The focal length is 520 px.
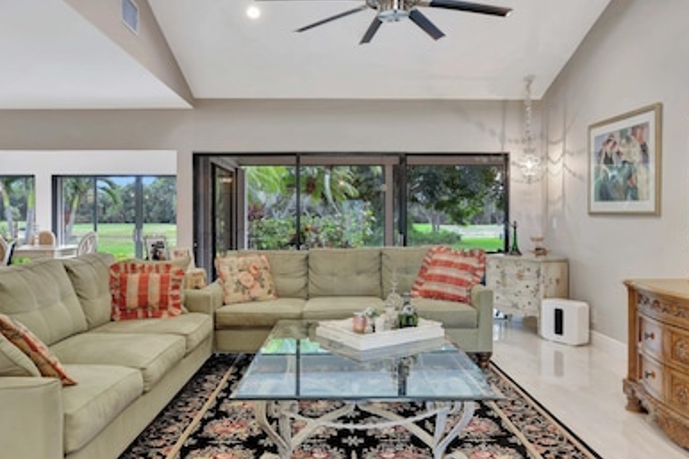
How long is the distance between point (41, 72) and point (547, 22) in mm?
4557

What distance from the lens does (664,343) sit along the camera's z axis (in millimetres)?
2848

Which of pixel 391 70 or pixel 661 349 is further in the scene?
pixel 391 70

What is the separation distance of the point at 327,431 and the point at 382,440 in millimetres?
318

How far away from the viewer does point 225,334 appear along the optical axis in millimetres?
4158

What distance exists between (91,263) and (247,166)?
306 centimetres

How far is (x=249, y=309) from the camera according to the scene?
4.22 meters

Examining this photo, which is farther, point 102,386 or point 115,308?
point 115,308

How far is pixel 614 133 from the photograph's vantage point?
455 cm

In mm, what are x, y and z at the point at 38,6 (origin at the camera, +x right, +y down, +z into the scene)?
(-1877, -1366, 3188)

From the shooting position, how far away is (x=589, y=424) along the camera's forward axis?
10.0ft

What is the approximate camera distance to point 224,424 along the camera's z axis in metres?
2.99

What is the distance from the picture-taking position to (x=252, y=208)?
659 cm

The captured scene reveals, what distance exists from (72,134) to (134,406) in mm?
4662

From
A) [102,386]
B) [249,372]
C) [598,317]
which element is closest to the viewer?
[102,386]

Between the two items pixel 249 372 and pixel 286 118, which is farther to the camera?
pixel 286 118

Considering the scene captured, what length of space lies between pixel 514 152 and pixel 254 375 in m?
4.77

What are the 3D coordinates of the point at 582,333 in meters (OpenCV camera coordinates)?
(2.20, 0.96, 4.85)

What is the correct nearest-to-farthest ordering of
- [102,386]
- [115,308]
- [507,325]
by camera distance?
1. [102,386]
2. [115,308]
3. [507,325]

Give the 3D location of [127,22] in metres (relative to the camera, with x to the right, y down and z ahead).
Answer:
(-1.71, -1.63, 4.10)

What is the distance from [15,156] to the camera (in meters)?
8.95

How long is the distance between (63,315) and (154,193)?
21.7ft

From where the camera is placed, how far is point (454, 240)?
21.2 ft
